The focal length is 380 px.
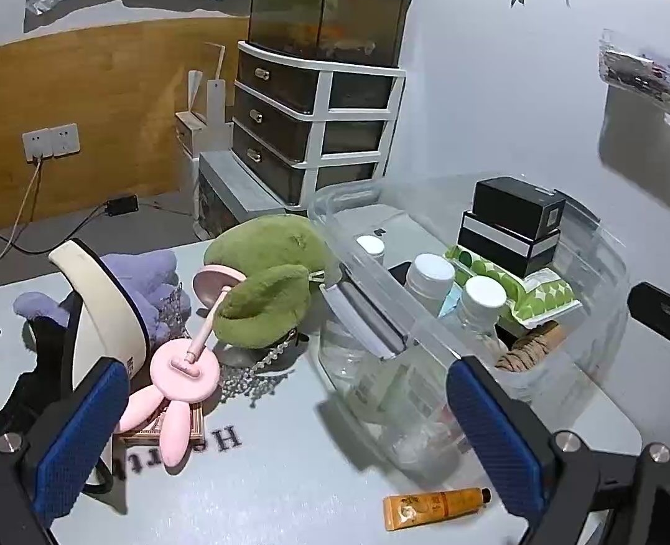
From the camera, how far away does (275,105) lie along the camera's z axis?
2.116 ft

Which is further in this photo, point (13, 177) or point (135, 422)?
point (13, 177)

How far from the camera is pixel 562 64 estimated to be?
1.334 ft

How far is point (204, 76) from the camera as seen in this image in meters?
0.85

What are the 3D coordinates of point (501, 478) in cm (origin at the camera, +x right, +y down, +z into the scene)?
(4.2, 5.0, 7.7)

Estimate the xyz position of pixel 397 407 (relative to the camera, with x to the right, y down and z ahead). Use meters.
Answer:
(0.062, 0.128, 0.347)

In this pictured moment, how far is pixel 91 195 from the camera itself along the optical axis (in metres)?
0.92

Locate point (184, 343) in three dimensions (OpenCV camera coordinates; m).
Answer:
(-0.155, 0.076, 0.374)

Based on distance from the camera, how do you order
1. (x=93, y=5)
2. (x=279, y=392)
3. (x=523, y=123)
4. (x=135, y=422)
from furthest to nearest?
(x=93, y=5) > (x=523, y=123) > (x=279, y=392) > (x=135, y=422)

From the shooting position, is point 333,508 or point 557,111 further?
point 557,111

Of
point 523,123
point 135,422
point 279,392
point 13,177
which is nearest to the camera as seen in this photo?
point 135,422

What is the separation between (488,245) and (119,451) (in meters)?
0.49

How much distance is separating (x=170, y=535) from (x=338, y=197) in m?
0.35

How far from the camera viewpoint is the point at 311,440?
0.37 meters

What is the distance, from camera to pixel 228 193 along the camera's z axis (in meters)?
0.74

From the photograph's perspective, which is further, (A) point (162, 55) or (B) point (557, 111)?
(A) point (162, 55)

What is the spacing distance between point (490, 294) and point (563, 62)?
0.41 meters

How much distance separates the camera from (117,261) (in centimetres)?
41.1

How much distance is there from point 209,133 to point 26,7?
24.02 inches

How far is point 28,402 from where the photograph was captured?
27.6 centimetres

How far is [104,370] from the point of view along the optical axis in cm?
8.7

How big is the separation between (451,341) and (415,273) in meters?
0.09

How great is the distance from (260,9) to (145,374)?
0.71m
